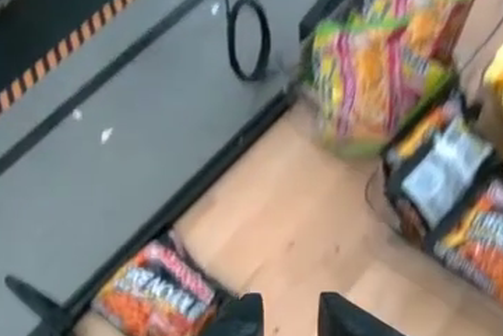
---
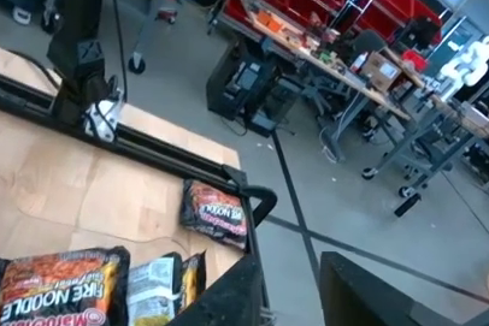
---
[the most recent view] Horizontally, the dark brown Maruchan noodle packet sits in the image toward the left.
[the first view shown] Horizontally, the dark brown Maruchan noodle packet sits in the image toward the right.
